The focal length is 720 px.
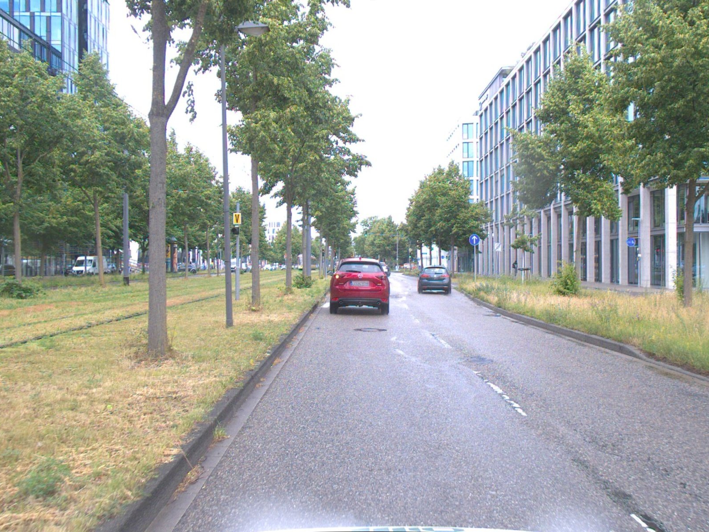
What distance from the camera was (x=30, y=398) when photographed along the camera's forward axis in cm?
772

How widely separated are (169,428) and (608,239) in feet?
186

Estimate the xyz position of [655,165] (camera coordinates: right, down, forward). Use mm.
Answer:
(7578, -2408, 17864)

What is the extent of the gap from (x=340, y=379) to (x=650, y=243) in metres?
45.9

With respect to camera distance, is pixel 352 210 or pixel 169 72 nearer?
pixel 169 72

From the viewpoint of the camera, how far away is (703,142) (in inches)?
704

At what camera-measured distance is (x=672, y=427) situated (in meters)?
6.85

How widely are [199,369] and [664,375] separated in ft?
24.2

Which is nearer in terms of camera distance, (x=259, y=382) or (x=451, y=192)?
(x=259, y=382)

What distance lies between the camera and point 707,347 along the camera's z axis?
10868 millimetres

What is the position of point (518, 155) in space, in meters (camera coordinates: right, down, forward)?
(6.72, -4.32, 29.13)

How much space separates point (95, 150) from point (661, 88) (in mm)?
28275

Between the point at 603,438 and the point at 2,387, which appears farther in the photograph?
the point at 2,387

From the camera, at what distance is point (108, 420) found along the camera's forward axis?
634 centimetres

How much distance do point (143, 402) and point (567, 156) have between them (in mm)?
24877

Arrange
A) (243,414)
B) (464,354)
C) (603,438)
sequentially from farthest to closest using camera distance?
1. (464,354)
2. (243,414)
3. (603,438)

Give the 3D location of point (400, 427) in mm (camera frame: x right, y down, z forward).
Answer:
(442, 1481, 6910)

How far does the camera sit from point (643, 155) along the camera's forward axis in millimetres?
17841

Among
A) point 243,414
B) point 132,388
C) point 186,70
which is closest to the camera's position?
point 243,414

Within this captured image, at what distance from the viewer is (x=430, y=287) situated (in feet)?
123

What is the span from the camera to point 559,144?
94.3 feet

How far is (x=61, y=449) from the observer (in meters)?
5.28

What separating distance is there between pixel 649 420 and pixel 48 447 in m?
5.54
